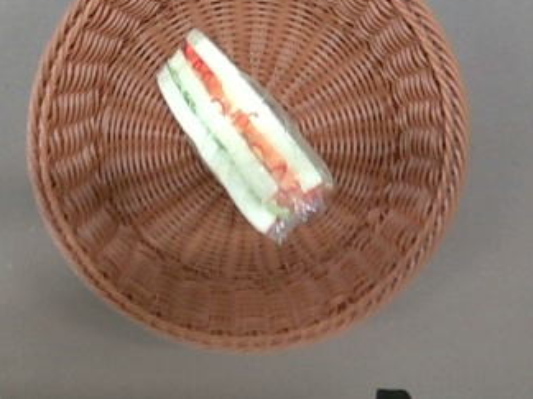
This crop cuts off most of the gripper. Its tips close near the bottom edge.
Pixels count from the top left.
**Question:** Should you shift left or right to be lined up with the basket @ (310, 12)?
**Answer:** right

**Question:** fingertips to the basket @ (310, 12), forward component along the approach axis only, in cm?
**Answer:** 30.8

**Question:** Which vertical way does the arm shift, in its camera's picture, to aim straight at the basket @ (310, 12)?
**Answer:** up

